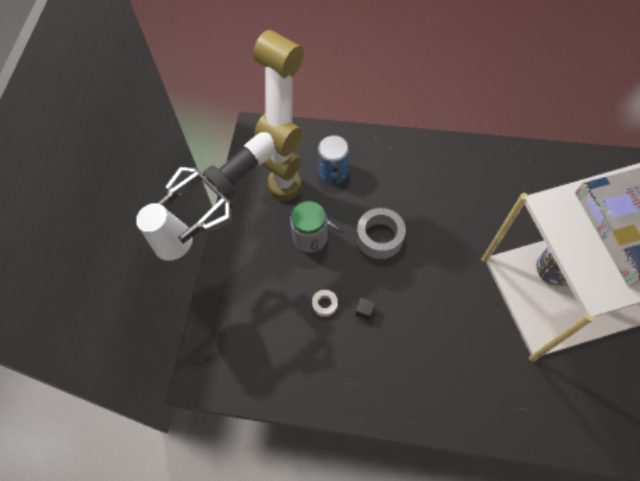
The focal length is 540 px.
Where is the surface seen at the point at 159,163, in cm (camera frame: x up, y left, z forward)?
(21.4, 44.7, 150.1)

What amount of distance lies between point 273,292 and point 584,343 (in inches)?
27.43

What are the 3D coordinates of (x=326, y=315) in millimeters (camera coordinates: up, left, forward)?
(-173, -15, 1243)

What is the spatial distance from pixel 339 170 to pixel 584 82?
65.23 inches

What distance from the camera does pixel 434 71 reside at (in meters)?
2.52

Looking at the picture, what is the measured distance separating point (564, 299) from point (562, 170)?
0.35m

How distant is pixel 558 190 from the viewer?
1.04 metres

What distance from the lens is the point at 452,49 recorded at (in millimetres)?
2572

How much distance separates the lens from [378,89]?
8.133 feet

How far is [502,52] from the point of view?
2556mm

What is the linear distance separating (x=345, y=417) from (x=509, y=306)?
44.5 cm

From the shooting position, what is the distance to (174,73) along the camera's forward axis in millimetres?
2555

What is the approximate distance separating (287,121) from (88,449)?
1.42 m

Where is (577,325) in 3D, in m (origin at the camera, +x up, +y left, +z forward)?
(-0.149, -0.449, 0.969)

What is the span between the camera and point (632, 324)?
1215 millimetres

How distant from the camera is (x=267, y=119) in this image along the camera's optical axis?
3.500 feet

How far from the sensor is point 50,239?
39.78 inches

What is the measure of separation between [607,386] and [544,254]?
0.998 ft
